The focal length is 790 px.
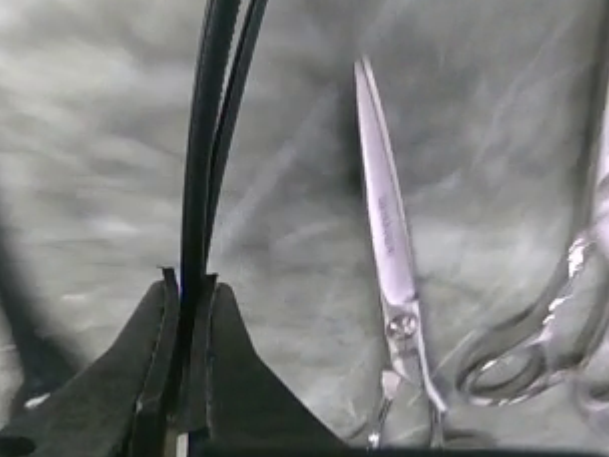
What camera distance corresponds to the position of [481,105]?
0.177 meters

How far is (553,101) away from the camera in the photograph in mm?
180

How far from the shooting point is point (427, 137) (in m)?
0.179

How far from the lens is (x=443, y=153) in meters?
0.182

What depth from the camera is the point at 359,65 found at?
0.165 metres

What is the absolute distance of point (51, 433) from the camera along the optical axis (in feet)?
0.250

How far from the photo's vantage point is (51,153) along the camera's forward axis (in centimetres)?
16.4

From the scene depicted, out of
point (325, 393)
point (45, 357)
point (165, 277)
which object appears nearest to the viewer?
point (165, 277)

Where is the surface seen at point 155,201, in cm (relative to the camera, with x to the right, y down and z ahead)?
(-3.4, -0.6, 17.5)

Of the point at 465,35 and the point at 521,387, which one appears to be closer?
the point at 465,35

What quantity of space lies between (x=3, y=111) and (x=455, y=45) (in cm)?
9.5

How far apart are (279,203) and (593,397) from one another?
0.121 metres

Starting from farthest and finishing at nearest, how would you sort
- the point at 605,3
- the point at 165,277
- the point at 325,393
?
the point at 325,393 → the point at 605,3 → the point at 165,277

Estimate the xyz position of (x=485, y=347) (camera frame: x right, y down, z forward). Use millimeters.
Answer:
(49, 32, 221)

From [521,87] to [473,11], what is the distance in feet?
0.073

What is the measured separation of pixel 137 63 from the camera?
15.6cm

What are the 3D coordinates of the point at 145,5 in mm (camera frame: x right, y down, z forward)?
(-31, -43, 149)

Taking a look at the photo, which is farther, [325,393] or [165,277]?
[325,393]

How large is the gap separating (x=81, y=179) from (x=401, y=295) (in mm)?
85

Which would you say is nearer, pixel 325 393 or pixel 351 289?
pixel 351 289

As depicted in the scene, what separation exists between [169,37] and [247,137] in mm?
28

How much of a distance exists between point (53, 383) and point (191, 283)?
8.3 cm

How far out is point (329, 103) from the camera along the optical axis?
16.9cm
